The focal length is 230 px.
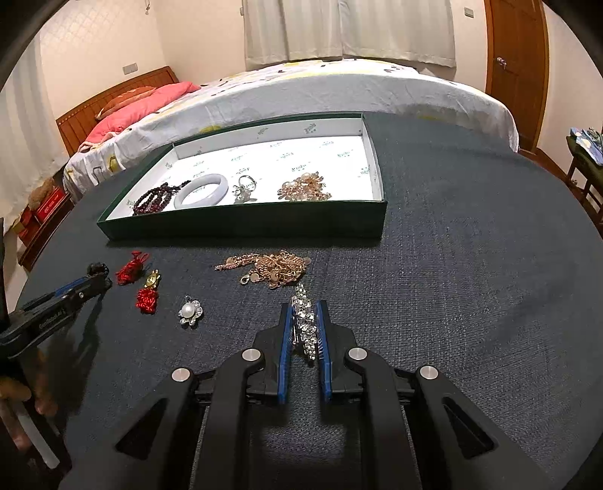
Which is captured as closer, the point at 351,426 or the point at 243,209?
the point at 351,426

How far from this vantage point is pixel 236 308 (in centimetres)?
14.5

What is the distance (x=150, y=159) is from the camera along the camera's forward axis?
1.458 ft

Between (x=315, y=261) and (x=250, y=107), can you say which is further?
(x=250, y=107)

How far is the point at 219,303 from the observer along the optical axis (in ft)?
0.49

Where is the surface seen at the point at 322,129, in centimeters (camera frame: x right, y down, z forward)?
(2.5, -17.5, 29.3)

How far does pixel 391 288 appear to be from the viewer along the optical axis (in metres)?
0.14

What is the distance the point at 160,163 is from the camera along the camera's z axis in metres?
0.31

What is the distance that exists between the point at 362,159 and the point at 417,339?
0.20 m

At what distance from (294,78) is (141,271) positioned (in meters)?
0.52

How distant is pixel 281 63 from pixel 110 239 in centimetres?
187.5

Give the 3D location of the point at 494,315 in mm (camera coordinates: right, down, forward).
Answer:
(123, 41, 108)

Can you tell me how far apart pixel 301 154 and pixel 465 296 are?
237 millimetres

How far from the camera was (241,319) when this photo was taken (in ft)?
0.45

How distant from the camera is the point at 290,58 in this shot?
51.81 inches

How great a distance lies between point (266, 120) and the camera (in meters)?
0.30

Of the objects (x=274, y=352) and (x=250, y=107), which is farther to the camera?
(x=250, y=107)

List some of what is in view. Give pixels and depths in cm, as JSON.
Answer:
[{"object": "pearl flower brooch", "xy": [190, 312], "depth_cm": 13.9}, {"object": "crystal hair clip", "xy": [305, 323], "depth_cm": 11.8}]
